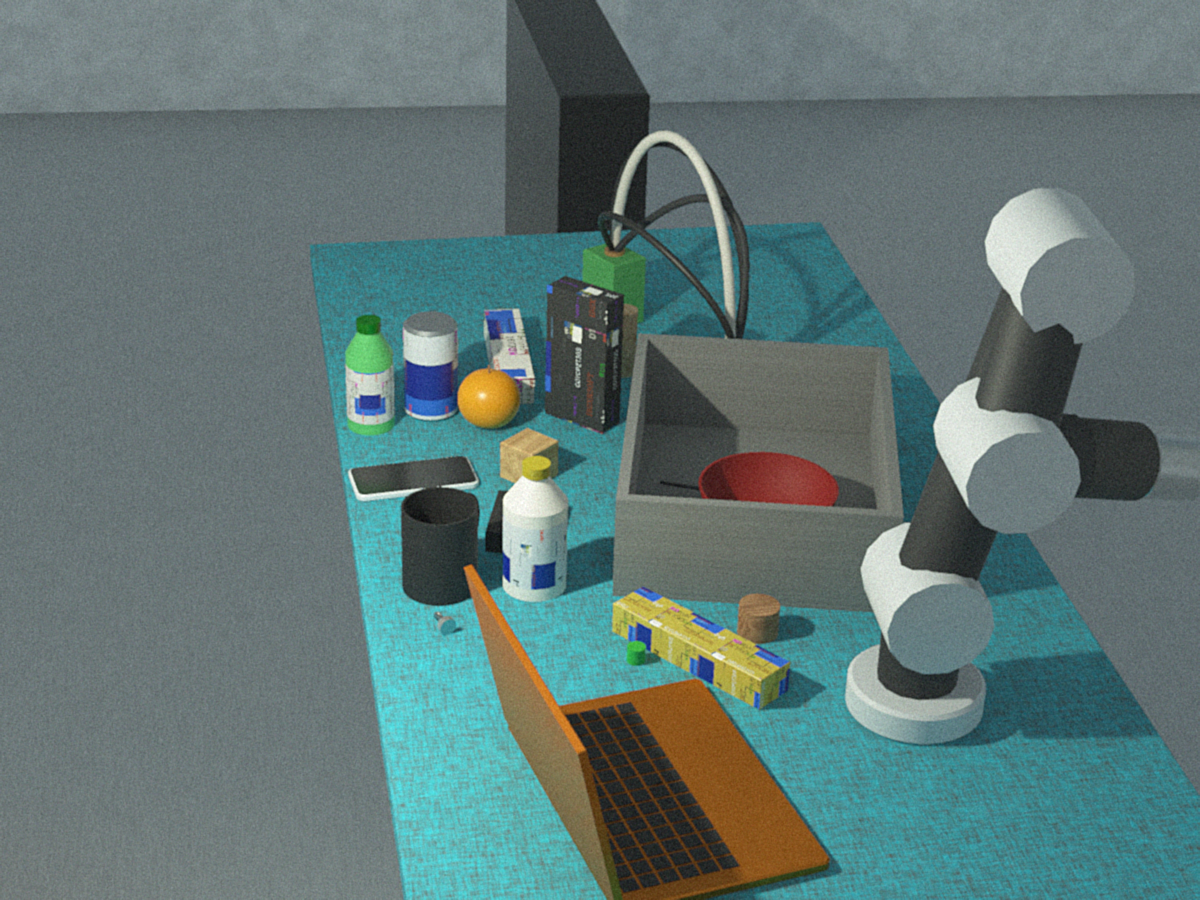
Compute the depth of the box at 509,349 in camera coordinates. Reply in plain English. Maybe 279 cm.
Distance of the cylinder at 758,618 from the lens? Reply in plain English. Maybe 228 cm.
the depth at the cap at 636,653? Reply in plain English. About 224 cm from the camera.
